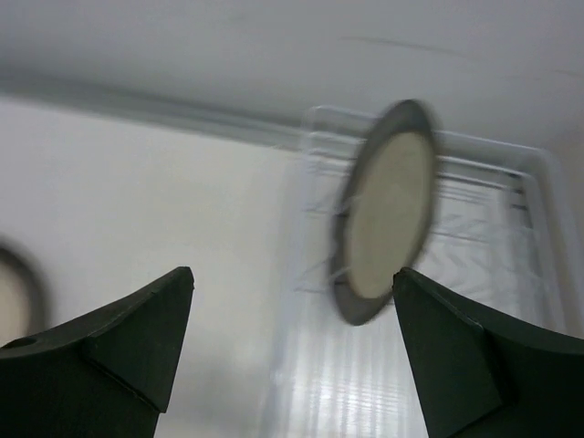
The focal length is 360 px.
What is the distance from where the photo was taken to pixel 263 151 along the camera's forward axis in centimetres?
51.5

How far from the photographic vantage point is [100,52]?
0.489 metres

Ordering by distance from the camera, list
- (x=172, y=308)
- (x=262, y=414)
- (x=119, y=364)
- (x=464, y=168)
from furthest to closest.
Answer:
(x=464, y=168) → (x=262, y=414) → (x=172, y=308) → (x=119, y=364)

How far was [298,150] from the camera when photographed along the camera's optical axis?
525 mm

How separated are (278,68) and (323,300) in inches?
12.25

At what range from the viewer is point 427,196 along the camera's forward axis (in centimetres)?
29.6

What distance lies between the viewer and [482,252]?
491 mm

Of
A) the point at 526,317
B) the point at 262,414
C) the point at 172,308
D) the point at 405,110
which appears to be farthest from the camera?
the point at 526,317

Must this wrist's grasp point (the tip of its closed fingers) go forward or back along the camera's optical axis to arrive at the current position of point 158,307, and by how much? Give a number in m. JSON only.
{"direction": "back", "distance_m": 0.036}

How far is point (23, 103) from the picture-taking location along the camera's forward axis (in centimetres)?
49.5

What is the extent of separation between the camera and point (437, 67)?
0.456 meters

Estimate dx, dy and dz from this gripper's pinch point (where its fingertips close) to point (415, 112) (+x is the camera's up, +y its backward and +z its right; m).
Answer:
(0.122, -0.174, 0.108)

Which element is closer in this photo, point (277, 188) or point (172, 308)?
point (172, 308)

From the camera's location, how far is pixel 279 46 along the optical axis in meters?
0.455

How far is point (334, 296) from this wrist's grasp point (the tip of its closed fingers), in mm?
274

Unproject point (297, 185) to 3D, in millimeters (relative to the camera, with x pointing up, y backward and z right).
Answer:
(52, -497, -1)

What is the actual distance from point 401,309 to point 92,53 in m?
0.551

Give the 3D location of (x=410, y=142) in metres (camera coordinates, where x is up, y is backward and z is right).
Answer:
(0.075, -0.332, 0.103)

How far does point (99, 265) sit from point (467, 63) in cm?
51.0

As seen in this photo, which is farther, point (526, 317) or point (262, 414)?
point (526, 317)

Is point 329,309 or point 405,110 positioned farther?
point 329,309

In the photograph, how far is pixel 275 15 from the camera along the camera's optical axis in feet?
1.377

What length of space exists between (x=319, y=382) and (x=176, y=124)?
0.396 m

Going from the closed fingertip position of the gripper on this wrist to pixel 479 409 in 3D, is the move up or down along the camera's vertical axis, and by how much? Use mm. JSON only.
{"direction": "down", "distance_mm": 21}

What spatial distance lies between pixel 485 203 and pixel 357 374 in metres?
0.317

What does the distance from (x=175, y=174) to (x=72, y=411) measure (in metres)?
0.439

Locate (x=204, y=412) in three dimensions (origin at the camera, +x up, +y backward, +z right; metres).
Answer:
(-0.195, -0.366, -0.097)
